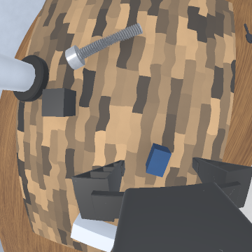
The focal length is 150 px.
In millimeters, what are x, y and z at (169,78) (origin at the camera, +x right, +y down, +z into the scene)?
(68, -77, 225)

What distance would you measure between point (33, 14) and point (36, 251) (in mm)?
770

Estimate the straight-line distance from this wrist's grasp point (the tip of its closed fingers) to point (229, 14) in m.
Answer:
0.316

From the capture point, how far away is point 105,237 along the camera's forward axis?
225mm

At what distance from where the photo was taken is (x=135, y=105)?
0.236m

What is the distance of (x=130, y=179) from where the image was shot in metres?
0.250

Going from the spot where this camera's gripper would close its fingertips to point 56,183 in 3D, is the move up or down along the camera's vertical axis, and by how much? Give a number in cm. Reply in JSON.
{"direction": "down", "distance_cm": 7.4}

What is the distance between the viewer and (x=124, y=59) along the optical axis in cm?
23.1

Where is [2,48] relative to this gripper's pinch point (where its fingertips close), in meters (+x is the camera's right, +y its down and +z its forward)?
(-0.414, -0.267, 0.159)

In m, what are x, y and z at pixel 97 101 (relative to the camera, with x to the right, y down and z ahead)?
(-0.047, -0.039, 0.243)

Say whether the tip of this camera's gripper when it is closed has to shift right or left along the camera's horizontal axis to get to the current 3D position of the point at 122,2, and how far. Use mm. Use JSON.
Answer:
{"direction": "left", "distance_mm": 50}

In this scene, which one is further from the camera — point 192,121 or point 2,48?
point 2,48

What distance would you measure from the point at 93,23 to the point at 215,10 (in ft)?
0.782

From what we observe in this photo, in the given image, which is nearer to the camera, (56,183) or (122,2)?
(122,2)

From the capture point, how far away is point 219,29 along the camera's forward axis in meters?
0.202

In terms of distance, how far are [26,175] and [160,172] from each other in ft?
0.941

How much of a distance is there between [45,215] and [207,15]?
553mm

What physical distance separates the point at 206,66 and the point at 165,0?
15.1 centimetres

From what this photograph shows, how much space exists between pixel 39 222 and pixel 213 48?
1.795 feet

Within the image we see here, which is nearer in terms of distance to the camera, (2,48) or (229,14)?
(229,14)

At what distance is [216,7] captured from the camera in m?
0.196

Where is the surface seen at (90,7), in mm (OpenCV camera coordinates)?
(-76, -226, 227)

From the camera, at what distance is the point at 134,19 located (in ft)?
0.725

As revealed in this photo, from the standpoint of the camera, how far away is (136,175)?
24.8 cm

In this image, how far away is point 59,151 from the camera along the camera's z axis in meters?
0.261
